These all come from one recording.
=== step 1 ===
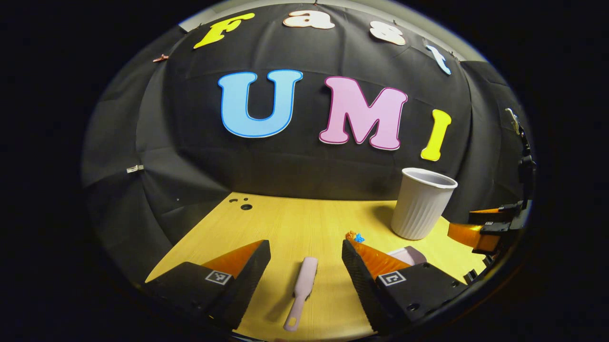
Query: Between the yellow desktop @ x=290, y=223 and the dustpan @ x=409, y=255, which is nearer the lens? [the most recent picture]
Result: the dustpan
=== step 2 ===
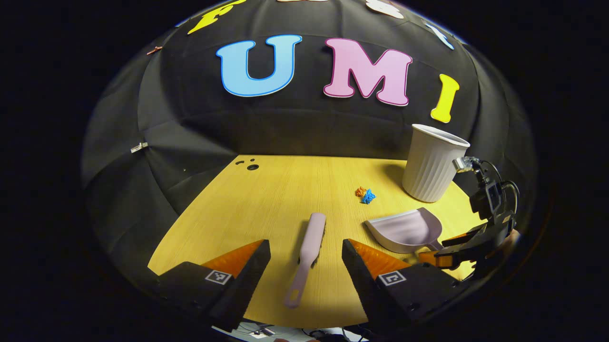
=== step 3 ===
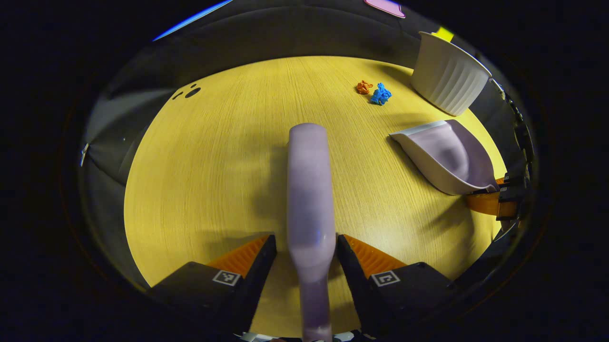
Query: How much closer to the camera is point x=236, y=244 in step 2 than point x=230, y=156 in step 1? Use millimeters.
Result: 297 mm
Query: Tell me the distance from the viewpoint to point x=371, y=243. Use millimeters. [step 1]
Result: 432 mm
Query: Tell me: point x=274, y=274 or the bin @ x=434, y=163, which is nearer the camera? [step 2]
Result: point x=274, y=274
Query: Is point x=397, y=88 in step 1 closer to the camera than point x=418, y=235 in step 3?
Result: no
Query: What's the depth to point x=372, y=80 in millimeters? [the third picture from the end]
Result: 459 mm
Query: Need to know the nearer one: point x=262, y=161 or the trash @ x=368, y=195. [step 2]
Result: the trash @ x=368, y=195
